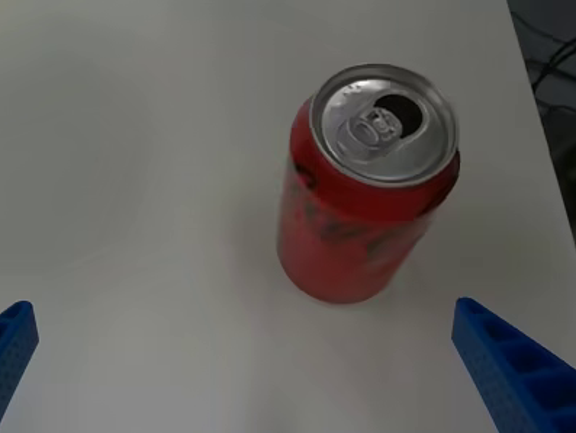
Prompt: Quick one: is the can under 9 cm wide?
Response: yes

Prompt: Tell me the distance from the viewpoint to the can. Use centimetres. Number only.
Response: 20.6

